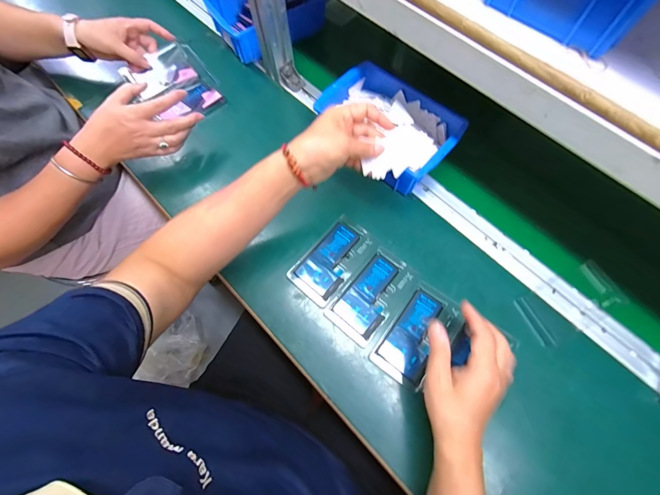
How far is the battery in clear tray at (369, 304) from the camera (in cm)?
43.2
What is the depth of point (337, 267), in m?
0.451
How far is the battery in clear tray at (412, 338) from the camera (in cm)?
41.4
